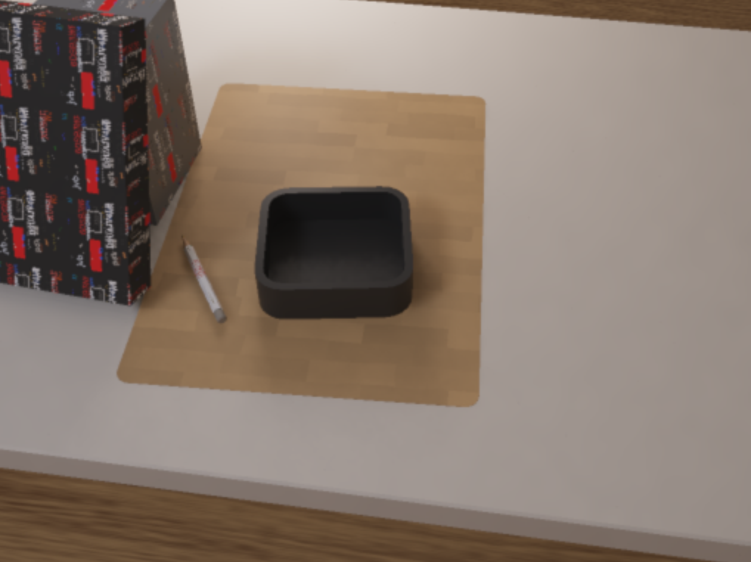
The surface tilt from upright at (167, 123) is 0 deg.
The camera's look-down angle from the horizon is 47 deg.
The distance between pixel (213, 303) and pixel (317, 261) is 9.2 centimeters.
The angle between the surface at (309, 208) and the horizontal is 90 deg.
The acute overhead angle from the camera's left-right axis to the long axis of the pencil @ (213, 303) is 65 deg.
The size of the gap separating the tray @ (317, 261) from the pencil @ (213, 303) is 2.8 centimeters.
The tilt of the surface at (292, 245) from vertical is 90 deg.
